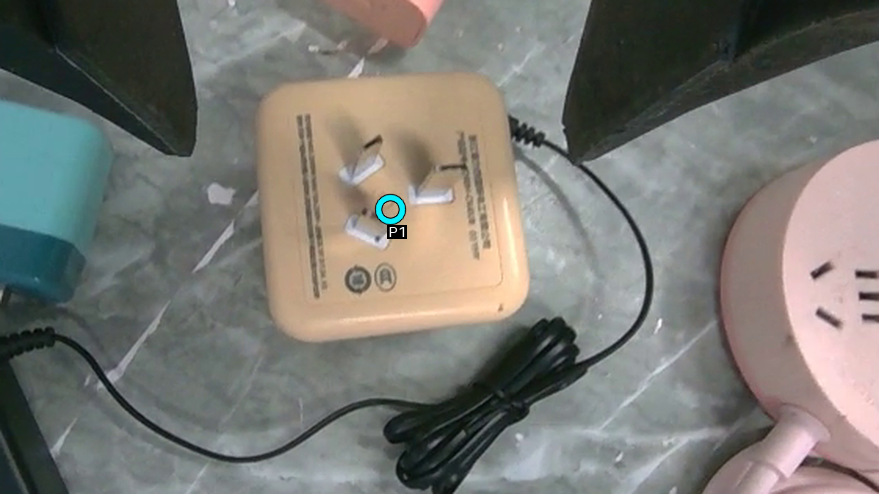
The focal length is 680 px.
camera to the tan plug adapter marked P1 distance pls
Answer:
Roughly 14.5 cm
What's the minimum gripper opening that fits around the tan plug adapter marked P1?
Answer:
Roughly 5.6 cm
